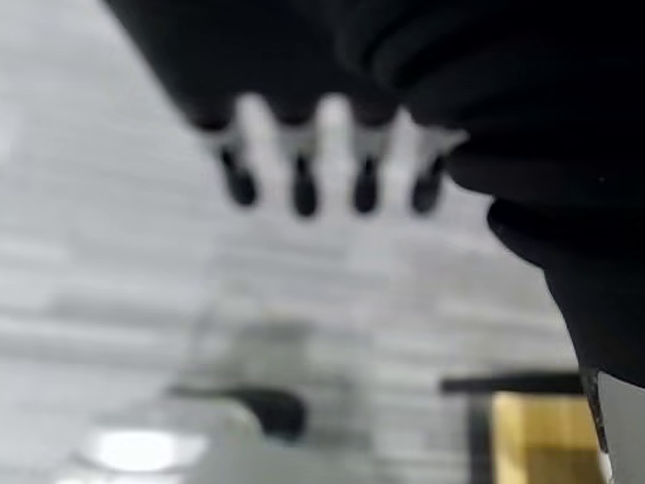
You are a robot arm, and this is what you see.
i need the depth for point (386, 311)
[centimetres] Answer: Roughly 58.6 centimetres
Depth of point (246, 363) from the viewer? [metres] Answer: Roughly 0.535 metres
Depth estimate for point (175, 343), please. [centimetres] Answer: Roughly 53.4 centimetres
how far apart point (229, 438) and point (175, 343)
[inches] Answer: Roughly 11.9 inches
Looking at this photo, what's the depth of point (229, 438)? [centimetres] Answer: Roughly 26.0 centimetres
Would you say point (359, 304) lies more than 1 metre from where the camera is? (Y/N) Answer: N
